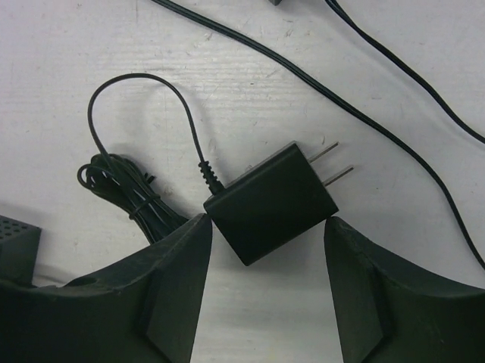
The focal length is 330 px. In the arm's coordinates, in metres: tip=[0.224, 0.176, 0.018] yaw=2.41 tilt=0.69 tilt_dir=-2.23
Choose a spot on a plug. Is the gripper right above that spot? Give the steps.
Plug: at (275, 202)
Where the gripper would land: (267, 221)
Gap right in the picture: about 0.004 m
Gap up in the picture: about 0.010 m
Picture right, in the arm's axes = (cos(yaw), sin(yaw)) = (cos(2.41), sin(2.41)) = (-0.744, 0.668)
Picture up, in the arm's axes = (-sin(yaw), cos(yaw)) = (-0.668, -0.744)
Move = gap right * picture right + gap up * picture up = 0.004 * (-0.744, 0.668) + 0.010 * (-0.668, -0.744) = (-0.010, -0.005) m
Goal = tip + move = (0.224, 0.176) + (-0.010, -0.005) = (0.214, 0.171) m
Distance to move = sqrt((-0.010)^2 + (-0.005)^2) = 0.011 m
Lined up (within 0.02 m)? 0.011 < 0.02, so yes
